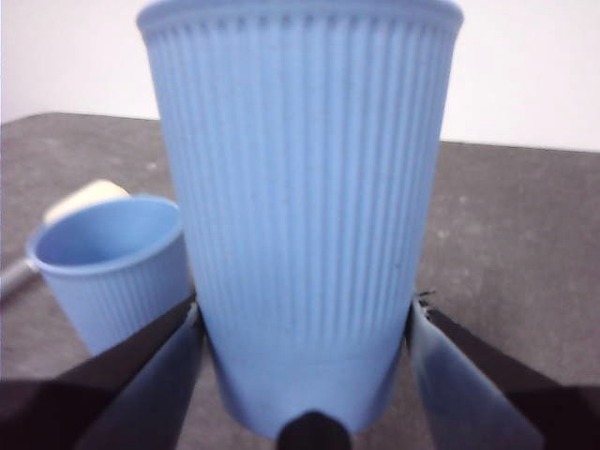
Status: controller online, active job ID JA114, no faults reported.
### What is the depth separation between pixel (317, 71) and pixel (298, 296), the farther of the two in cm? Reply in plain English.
Approximately 2 centimeters.

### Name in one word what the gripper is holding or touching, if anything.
Cup

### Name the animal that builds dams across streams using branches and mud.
The beaver

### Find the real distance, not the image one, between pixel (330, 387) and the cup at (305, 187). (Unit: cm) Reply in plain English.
Straight line: 6 centimeters.

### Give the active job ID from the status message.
JA114

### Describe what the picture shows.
A ribbed blue cup is between the gripper's fingers in the foreground, with another blue cup and a blurry pale object to the left on a dark grey surface.

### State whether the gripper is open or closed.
Partly open, around an object

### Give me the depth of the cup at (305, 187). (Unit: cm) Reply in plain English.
Around 8 centimeters.

